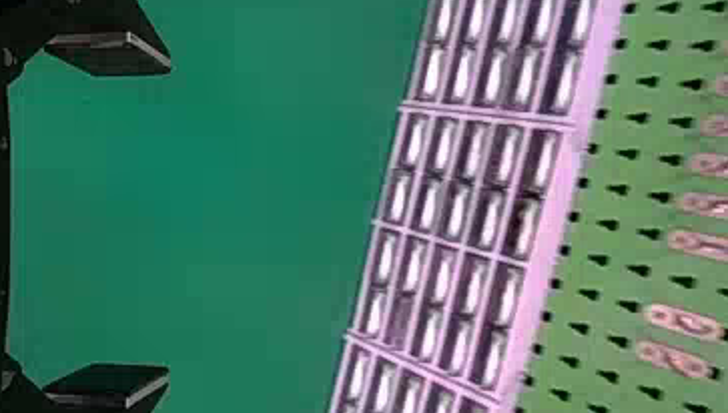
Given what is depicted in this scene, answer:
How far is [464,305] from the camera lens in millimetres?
534

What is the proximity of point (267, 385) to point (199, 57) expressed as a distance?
0.383m

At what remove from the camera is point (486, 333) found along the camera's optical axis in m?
0.516

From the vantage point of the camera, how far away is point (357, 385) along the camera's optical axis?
600 mm

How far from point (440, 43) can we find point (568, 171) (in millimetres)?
237

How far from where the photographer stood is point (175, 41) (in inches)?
14.11

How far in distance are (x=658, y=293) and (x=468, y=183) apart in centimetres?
29.0

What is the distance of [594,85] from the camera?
1.800 feet

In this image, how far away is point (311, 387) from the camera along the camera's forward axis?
596 mm

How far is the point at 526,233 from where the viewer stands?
0.495 metres

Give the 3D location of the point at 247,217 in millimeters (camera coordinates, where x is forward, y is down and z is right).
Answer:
(453, 12, -121)

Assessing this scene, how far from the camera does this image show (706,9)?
1.815 feet

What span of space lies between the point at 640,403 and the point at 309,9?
24.62 inches

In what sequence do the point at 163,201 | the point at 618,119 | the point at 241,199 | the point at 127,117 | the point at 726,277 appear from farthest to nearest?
the point at 618,119
the point at 726,277
the point at 241,199
the point at 163,201
the point at 127,117

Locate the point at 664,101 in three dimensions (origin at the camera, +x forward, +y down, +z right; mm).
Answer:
(564, -140, 398)

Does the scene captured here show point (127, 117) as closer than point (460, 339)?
Yes

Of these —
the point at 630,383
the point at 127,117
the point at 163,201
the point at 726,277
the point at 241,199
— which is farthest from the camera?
the point at 630,383

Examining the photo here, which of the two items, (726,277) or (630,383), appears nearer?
(726,277)

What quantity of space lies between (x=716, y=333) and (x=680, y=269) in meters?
0.084

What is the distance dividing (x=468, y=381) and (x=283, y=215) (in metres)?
0.299

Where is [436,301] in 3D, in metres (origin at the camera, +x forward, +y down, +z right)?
(0.553, 0.123, 0.093)

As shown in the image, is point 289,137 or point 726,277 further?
point 726,277

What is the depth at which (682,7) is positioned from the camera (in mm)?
564
